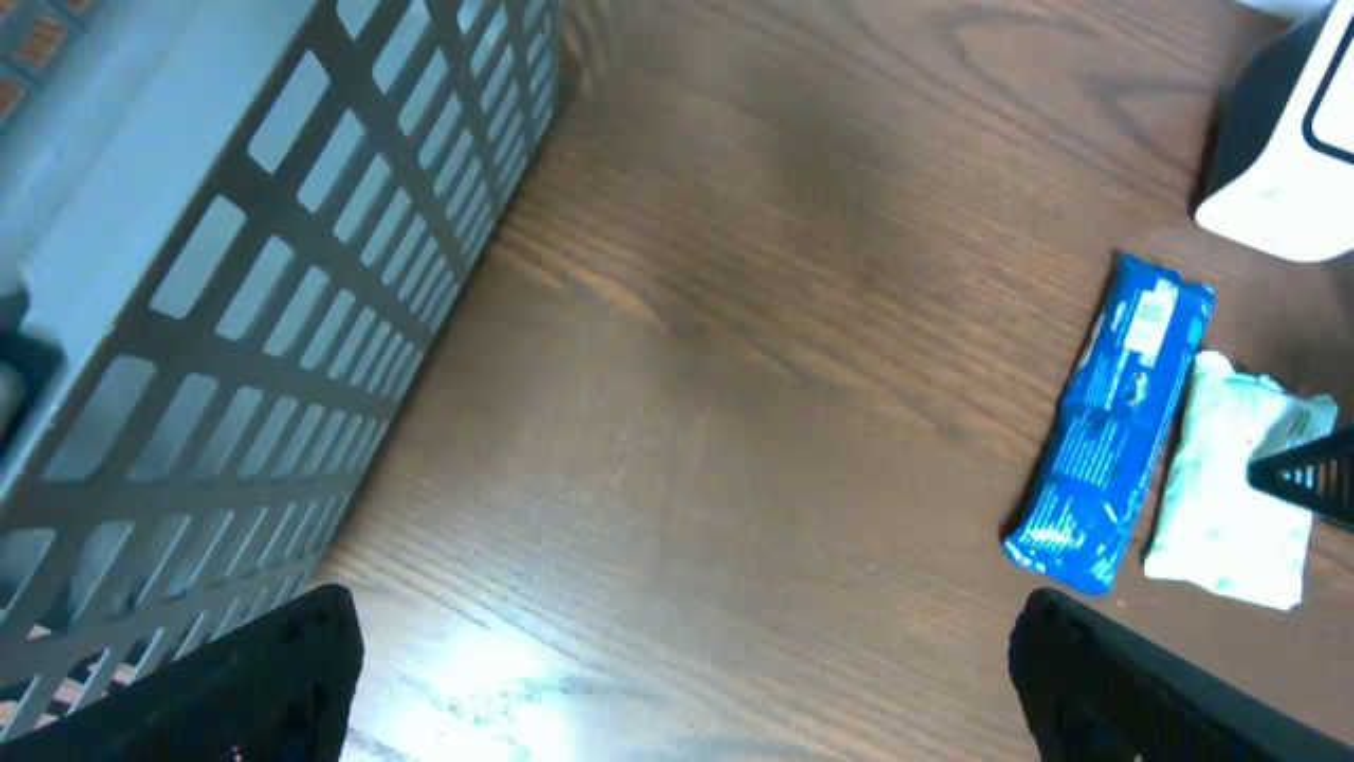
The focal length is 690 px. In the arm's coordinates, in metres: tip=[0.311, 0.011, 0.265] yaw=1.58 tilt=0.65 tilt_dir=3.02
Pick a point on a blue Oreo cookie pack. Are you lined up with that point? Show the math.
Blue Oreo cookie pack: pixel (1122, 394)
Where the gripper would land if lowered straight down: (625, 543)
Offset right in the image ~ 0.269 m
Offset up in the image ~ 0.083 m
Image right, in the arm's axes = (cos(yaw), sin(yaw)) = (cos(1.58), sin(1.58)) = (-0.009, 1.000)
Image up, in the arm's axes = (-sin(yaw), cos(yaw)) = (-1.000, -0.009)
Move = offset right * image right + offset up * image up = 0.269 * (-0.009, 1.000) + 0.083 * (-1.000, -0.009) = (-0.085, 0.268) m
New position = tip + move = (0.311, 0.011) + (-0.085, 0.268) = (0.226, 0.279) m
Distance to move = sqrt((-0.085)**2 + 0.268**2) = 0.281 m
Lined up (within 0.02 m)? 0.281 >= 0.02, so no
